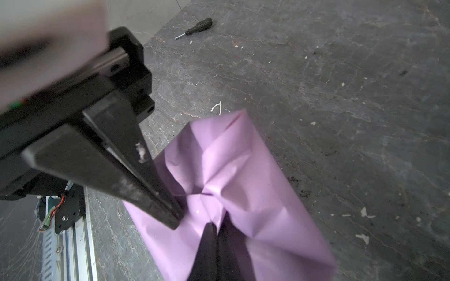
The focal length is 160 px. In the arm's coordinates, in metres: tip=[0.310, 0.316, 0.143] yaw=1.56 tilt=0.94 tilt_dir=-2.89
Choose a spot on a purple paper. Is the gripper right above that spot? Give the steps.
Purple paper: at (269, 219)
Going straight down, the gripper lands at: (247, 223)
Offset right in the image ~ 0.033 m
Offset up in the image ~ 0.005 m
Image right, in the arm's axes = (cos(yaw), sin(yaw)) = (cos(1.56), sin(1.56)) = (0.011, 1.000)
Image up, in the arm's axes = (-sin(yaw), cos(yaw)) = (-1.000, 0.011)
Move = offset right * image right + offset up * image up = 0.033 * (0.011, 1.000) + 0.005 * (-1.000, 0.011) = (-0.005, 0.033) m
New position = tip + move = (0.310, 0.316) + (-0.005, 0.033) = (0.305, 0.349) m
Distance to move = sqrt((-0.005)**2 + 0.033**2) = 0.033 m
Lined up (within 0.02 m)? 0.033 >= 0.02, so no
